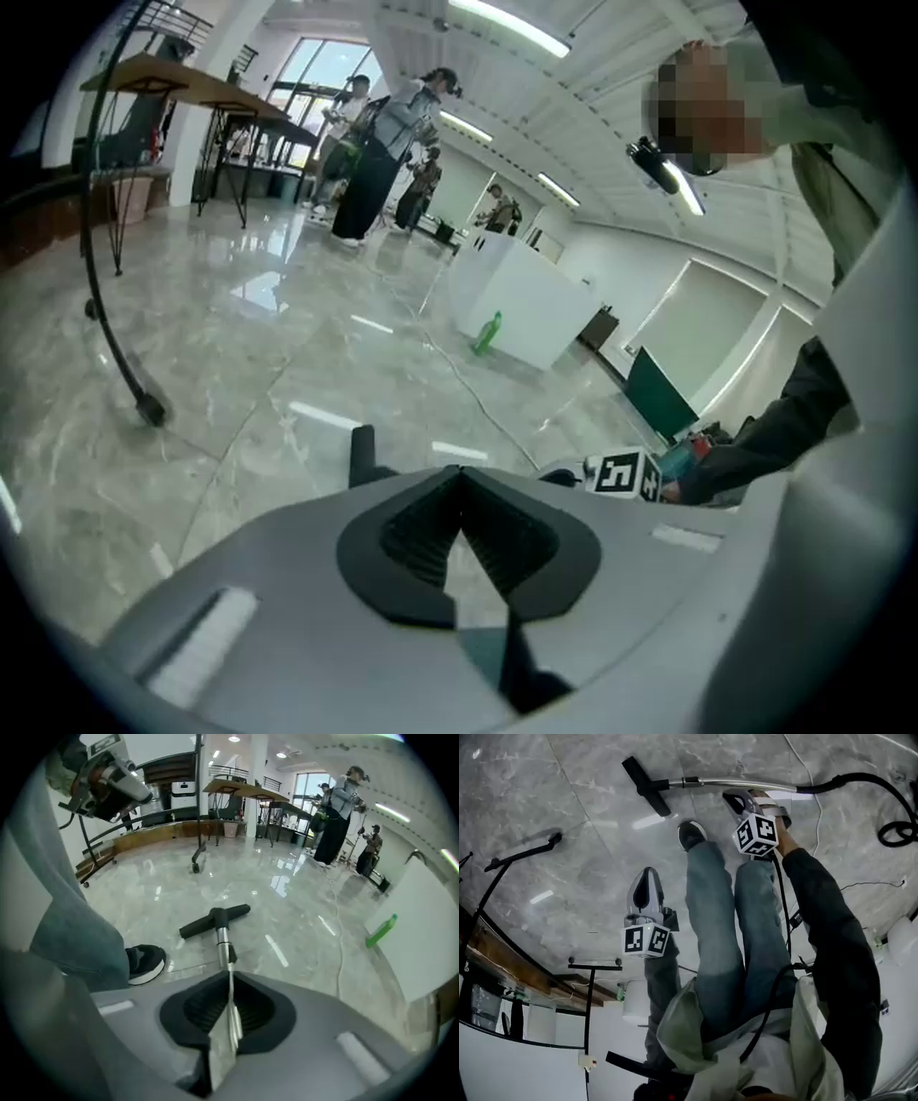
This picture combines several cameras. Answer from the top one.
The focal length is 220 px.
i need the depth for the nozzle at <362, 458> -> 380 mm
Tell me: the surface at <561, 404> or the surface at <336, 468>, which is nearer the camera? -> the surface at <336, 468>
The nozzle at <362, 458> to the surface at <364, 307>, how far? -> 706 mm
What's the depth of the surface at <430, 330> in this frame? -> 1030 mm
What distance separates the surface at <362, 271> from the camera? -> 1200 mm
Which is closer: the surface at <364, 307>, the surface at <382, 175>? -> the surface at <364, 307>
